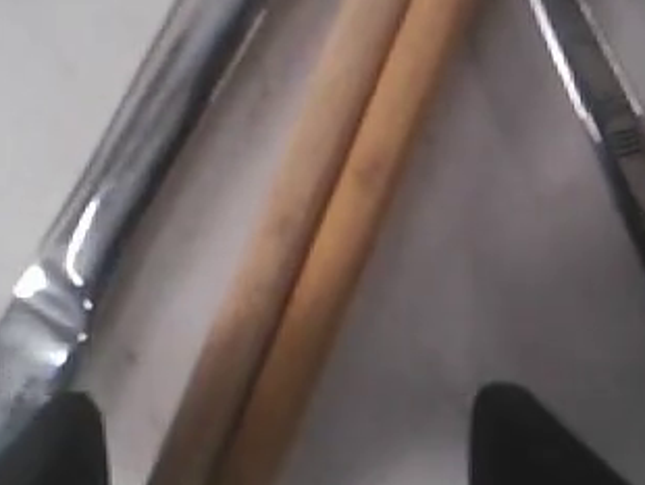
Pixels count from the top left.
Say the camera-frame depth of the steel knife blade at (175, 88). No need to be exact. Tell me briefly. 0.13 m, roughly.
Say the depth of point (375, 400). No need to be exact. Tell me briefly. 0.14 m, roughly.
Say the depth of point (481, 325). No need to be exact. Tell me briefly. 0.13 m, roughly.
